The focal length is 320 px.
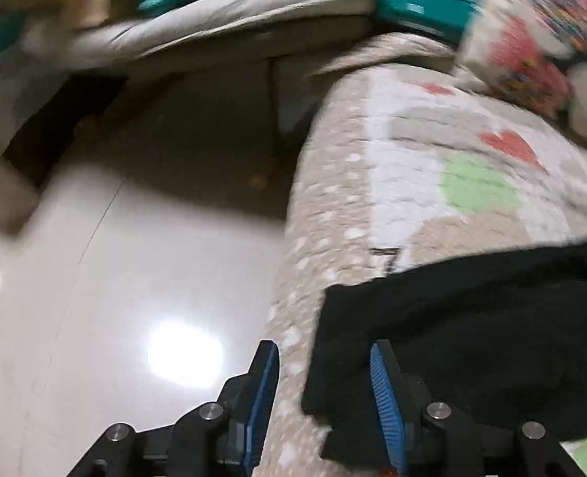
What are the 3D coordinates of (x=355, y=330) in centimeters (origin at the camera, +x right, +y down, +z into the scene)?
(3.9, 5.9, 19.7)

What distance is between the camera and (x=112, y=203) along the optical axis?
0.705 meters

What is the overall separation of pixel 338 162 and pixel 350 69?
18.7 centimetres

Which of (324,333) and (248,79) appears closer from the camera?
(324,333)

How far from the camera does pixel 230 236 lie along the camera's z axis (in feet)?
2.169

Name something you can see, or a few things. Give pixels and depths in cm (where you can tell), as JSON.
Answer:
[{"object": "pants", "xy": [508, 341]}, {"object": "glossy floor", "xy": [92, 305], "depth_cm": 56.4}]

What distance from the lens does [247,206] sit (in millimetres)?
705

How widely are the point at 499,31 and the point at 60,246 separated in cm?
95.6

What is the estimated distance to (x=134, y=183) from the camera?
2.427 feet

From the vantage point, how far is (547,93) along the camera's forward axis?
313mm

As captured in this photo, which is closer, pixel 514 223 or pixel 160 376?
pixel 514 223

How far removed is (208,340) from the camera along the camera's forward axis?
0.543 m

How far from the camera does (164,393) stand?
1.596 ft

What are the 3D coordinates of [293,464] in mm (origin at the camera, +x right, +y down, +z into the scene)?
(-4, 155, 181)

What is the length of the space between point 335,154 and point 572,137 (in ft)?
1.281

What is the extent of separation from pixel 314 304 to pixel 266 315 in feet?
1.135

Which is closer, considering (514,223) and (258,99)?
(514,223)

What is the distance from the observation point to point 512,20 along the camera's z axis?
0.943 ft
